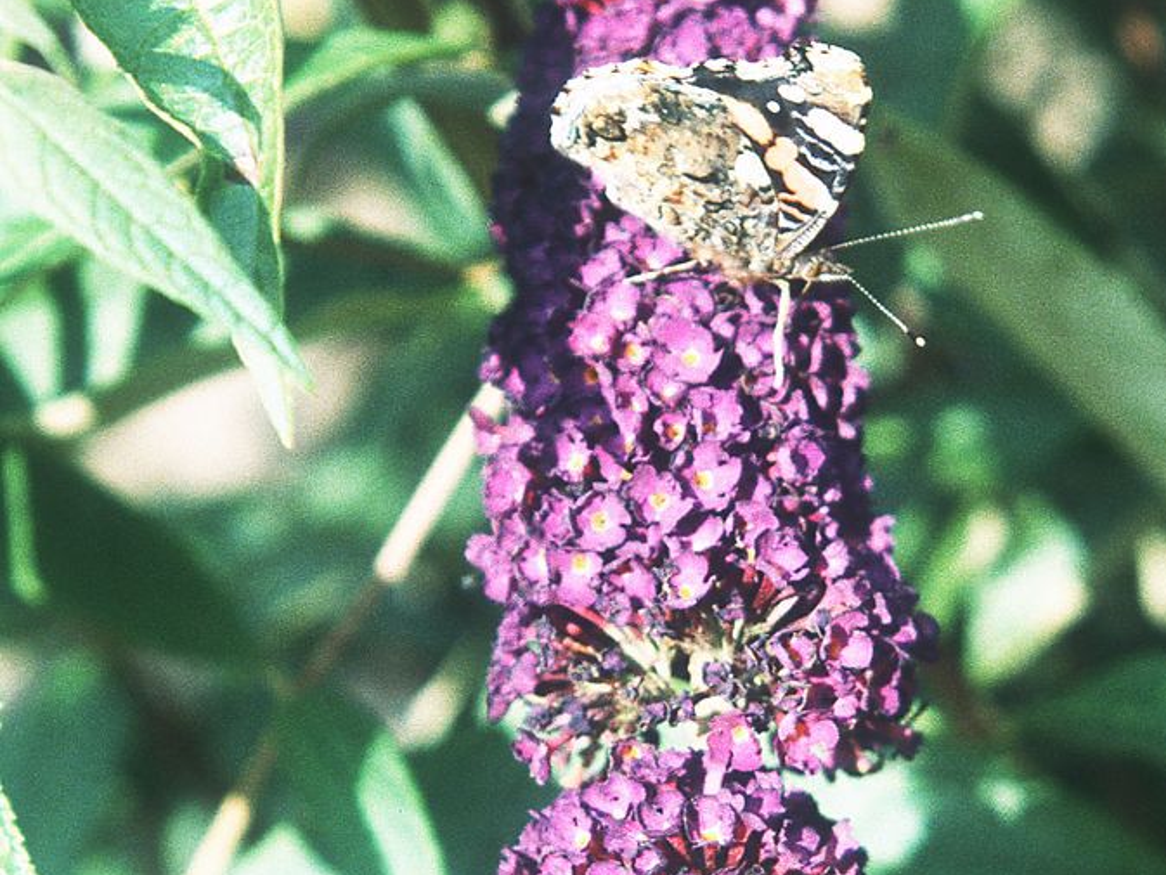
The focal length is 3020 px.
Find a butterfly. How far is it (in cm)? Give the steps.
Location: (730, 158)
Opposite edges: (555, 99), (976, 215)
Size in pixels = sqrt((976 - 555)^2 + (215 - 99)^2) = 437 px
Physical size ≈ 4.8 cm
Distance = focal length * physical size / size in pixels = 3020 * 4.8 / 437 = 33.2 cm
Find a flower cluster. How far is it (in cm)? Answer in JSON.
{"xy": [678, 517], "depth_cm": 31.8}
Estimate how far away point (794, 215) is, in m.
0.337
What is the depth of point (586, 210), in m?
0.342
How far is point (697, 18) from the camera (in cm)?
34.8
